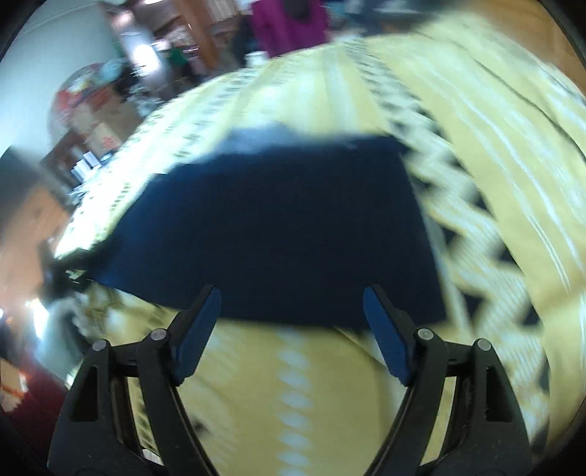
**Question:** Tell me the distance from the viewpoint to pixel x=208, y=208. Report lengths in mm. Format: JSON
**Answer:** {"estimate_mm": 313}

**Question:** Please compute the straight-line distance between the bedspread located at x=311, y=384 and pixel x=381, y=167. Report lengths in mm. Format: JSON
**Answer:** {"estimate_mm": 247}

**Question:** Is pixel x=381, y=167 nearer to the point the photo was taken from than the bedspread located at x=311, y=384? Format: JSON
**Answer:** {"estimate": false}

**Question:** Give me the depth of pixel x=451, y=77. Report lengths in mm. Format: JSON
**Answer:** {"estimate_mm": 334}

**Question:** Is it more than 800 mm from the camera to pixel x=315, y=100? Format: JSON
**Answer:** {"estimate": false}

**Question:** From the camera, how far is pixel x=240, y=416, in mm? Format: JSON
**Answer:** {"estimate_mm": 141}

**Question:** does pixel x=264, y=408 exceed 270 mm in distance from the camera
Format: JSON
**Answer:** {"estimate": false}

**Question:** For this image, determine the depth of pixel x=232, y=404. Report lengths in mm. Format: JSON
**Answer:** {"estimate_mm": 149}

